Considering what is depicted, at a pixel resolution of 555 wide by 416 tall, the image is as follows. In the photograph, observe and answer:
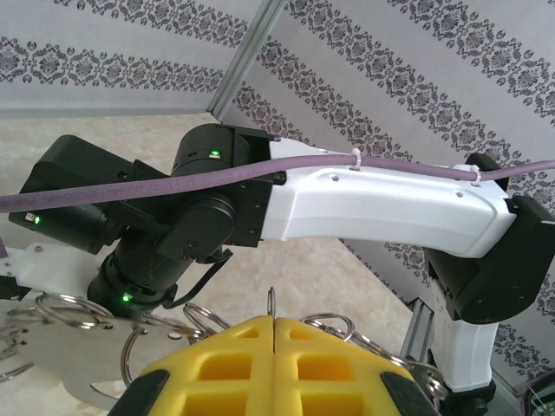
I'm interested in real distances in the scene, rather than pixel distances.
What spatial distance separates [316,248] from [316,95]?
0.373 metres

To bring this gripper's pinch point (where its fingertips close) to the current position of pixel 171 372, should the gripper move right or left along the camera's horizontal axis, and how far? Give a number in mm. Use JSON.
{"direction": "left", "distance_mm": 20}

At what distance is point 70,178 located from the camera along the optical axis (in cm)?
20.7

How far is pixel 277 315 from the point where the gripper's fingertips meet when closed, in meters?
0.463

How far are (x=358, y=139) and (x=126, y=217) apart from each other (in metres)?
0.679

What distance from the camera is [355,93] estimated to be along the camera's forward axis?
2.563 feet

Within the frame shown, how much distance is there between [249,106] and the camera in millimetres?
931

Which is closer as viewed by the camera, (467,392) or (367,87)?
(467,392)

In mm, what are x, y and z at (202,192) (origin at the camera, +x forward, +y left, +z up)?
(205, 41, 11)

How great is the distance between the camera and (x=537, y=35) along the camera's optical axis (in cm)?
59.5

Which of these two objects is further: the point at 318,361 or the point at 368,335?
the point at 368,335

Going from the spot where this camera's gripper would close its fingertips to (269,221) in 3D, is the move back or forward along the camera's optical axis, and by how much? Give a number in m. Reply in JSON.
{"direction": "forward", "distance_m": 0.130}

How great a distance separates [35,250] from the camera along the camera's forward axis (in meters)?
0.286

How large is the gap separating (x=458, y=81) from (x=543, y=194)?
0.877 ft

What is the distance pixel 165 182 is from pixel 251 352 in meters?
0.142

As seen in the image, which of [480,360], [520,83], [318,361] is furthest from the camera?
[520,83]

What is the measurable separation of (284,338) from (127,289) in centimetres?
21.7

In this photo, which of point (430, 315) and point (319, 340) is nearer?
point (319, 340)

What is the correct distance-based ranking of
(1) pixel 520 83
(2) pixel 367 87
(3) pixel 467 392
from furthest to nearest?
(2) pixel 367 87 → (1) pixel 520 83 → (3) pixel 467 392

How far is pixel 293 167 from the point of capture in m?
0.221

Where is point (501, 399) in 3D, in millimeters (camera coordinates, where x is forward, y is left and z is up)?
(706, -481, -396)

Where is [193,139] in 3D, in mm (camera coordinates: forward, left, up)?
(239, 55, 50)

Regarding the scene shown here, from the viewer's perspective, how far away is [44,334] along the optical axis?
0.262 metres

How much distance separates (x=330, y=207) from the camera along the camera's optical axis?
9.06 inches

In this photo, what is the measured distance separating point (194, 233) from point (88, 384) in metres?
0.205

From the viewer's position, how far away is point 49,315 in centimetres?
25.4

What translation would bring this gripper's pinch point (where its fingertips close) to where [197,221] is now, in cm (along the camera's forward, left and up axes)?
(10.8, 4.5, 2.8)
